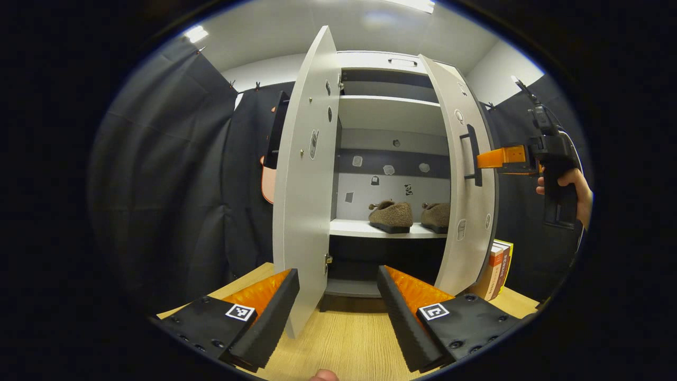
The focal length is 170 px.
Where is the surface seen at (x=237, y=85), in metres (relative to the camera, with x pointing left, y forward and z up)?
(0.869, 0.983, 1.059)

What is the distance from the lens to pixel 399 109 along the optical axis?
1.703 feet

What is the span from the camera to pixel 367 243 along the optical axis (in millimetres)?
682

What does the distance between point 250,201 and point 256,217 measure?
12.3 cm

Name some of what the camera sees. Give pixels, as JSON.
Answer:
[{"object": "wooden floor", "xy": [344, 338]}]

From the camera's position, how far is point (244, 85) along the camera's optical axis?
1.02 meters

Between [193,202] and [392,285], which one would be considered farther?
[193,202]

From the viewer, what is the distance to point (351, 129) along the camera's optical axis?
0.70 m

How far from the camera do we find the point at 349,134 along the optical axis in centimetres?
70.0

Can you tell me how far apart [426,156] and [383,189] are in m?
0.27

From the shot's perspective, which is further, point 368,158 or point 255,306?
point 368,158

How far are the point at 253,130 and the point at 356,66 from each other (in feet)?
2.76

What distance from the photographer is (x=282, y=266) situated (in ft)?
0.61

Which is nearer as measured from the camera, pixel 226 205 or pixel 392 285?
pixel 392 285

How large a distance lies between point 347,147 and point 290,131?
538 millimetres

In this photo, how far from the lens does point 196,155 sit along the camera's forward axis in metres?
0.68

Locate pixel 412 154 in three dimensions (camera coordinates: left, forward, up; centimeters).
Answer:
(-33.3, 68.0, 19.3)

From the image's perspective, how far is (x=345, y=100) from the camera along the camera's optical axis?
504 mm
